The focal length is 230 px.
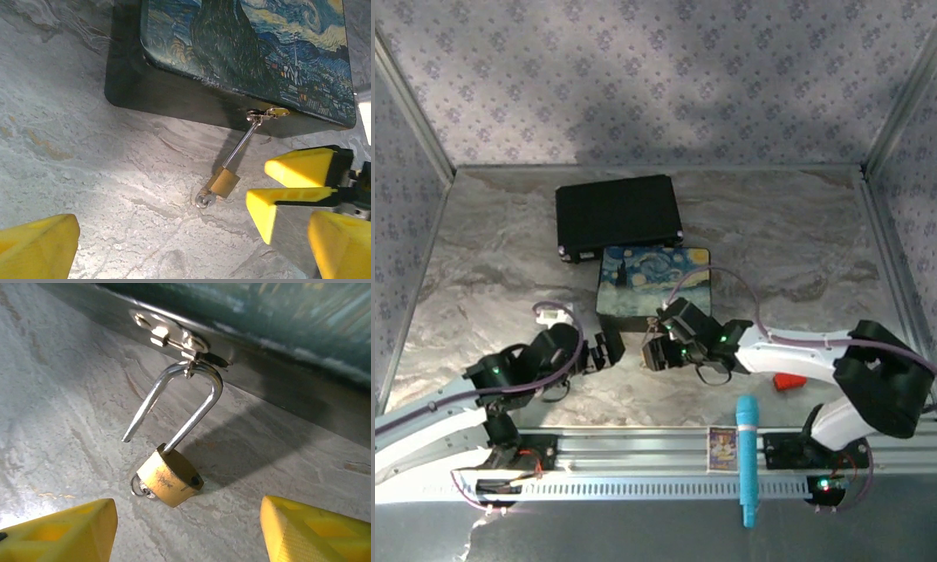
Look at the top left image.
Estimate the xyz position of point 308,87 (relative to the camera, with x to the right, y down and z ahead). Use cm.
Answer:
(10.5, -4.6, 19.8)

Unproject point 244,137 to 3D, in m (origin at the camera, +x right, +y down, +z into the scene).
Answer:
(0.053, -0.003, 0.215)

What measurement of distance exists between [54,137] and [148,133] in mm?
73

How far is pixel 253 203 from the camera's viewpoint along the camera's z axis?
0.583 ft

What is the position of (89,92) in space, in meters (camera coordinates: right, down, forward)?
(-0.079, -0.038, 0.182)

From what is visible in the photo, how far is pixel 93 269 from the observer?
16.5 centimetres

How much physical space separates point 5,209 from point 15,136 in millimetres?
48

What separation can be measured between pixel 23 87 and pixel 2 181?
65 mm

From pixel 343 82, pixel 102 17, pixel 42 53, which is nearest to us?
pixel 42 53

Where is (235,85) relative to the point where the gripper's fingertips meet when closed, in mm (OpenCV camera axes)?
(30, -71, 56)

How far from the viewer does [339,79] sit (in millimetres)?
230

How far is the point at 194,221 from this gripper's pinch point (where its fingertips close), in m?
0.130

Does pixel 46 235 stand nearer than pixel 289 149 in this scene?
Yes

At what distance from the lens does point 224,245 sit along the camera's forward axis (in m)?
0.230

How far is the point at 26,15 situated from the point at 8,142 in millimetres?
95

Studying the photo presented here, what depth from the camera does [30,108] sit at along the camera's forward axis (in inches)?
6.27

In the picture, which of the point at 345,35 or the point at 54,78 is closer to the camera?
the point at 54,78

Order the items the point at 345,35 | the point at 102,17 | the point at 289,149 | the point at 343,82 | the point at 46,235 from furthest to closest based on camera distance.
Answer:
the point at 289,149, the point at 345,35, the point at 343,82, the point at 102,17, the point at 46,235

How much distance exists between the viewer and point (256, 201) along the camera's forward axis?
17.2cm

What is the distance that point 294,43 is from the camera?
196 millimetres

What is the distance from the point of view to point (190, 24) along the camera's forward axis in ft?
0.448

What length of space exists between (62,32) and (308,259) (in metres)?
0.244

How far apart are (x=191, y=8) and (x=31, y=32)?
121 mm

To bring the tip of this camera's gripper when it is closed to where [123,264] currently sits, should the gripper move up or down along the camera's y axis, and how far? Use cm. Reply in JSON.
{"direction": "down", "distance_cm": 6.2}

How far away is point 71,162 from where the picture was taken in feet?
0.552

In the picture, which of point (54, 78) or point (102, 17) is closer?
point (54, 78)

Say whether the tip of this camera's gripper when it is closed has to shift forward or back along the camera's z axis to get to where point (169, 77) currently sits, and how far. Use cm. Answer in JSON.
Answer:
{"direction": "forward", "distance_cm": 3.8}
